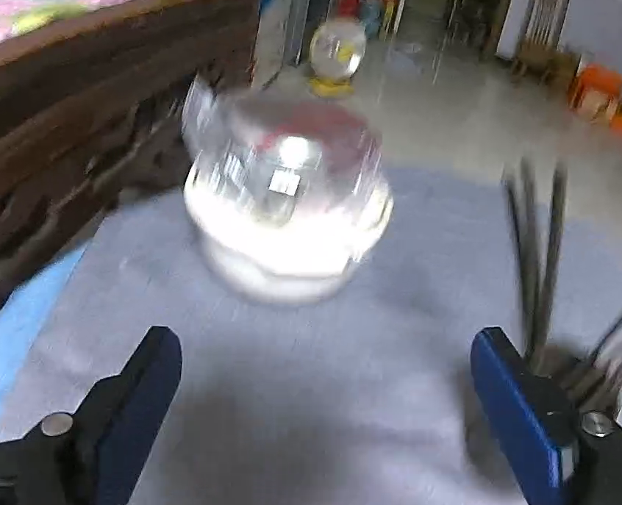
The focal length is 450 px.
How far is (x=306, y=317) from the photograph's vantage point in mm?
393

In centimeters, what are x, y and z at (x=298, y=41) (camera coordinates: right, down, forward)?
(-8.3, -125.9, 249.8)

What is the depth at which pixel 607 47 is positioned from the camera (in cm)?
337.4

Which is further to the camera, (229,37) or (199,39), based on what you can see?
(229,37)

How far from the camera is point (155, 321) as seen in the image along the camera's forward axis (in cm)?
35.9

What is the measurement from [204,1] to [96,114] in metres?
0.229

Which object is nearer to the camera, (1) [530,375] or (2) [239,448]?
(1) [530,375]

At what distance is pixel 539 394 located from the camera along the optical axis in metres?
0.083

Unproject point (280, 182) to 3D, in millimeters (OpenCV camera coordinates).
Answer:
(-21, -48, 310)

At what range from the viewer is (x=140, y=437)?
85 mm

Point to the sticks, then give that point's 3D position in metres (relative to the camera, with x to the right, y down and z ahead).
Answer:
[531, 253], at (0.114, 0.002, 0.214)

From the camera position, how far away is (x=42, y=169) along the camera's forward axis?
0.353 metres

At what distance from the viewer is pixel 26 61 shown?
0.897ft

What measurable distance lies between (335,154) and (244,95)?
10.1 cm

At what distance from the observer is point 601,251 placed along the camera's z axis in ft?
1.817

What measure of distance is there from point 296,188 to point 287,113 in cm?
7.1

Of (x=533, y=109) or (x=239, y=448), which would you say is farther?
(x=533, y=109)

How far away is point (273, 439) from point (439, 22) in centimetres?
486.5
